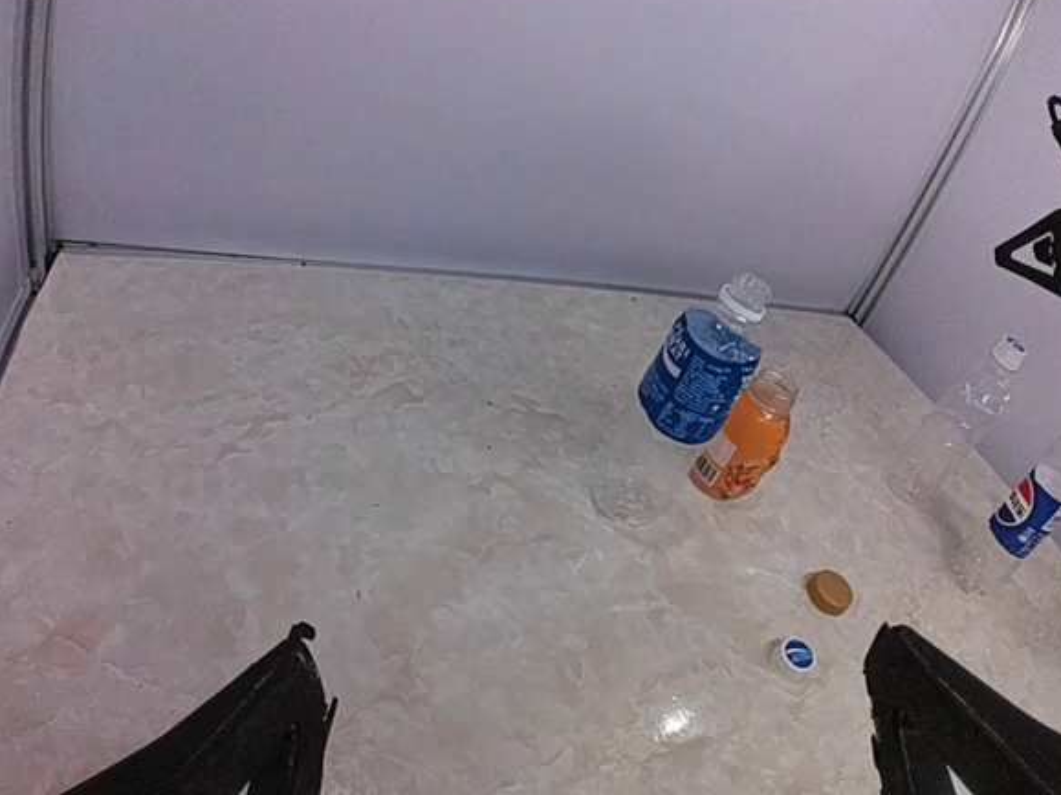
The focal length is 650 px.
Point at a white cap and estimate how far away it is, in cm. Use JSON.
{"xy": [744, 292], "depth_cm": 39.3}
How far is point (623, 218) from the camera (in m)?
0.767
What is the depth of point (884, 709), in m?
0.085
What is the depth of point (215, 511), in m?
0.356
